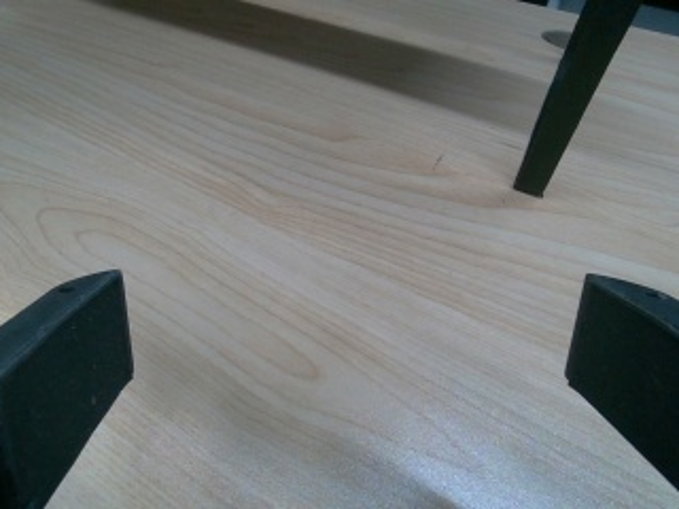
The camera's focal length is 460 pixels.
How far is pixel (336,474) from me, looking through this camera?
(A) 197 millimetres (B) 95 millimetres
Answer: B
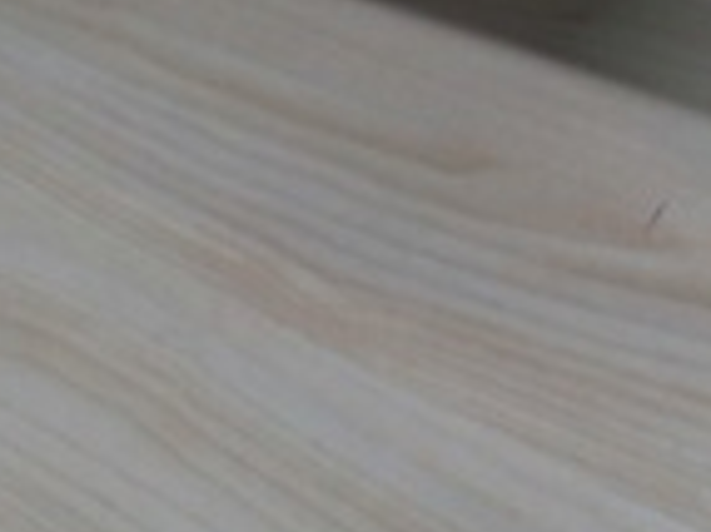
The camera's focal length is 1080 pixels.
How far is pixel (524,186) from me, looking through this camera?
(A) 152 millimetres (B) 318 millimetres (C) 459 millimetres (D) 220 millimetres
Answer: D
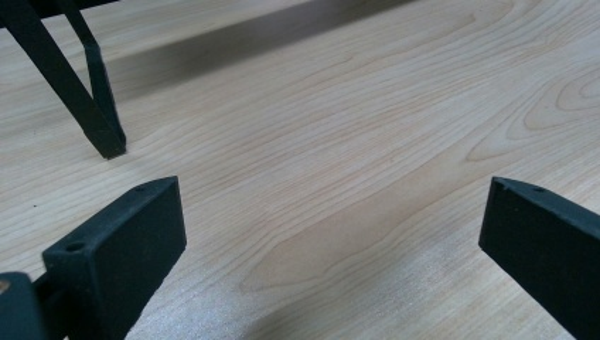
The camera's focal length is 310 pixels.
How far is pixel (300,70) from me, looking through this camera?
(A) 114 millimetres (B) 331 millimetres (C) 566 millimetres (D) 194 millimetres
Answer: D
